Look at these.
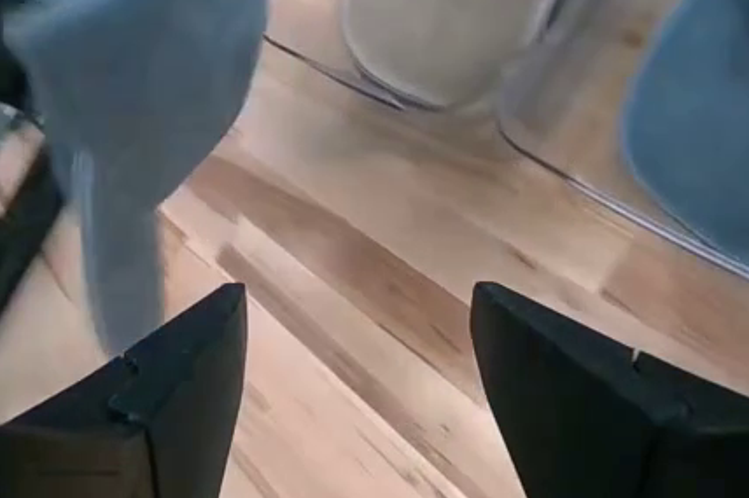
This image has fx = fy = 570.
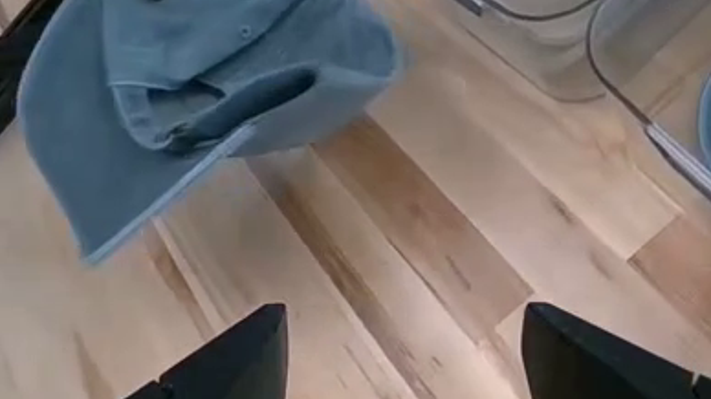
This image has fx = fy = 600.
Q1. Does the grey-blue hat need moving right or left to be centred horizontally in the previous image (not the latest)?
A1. Left.

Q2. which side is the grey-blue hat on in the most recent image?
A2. Left.

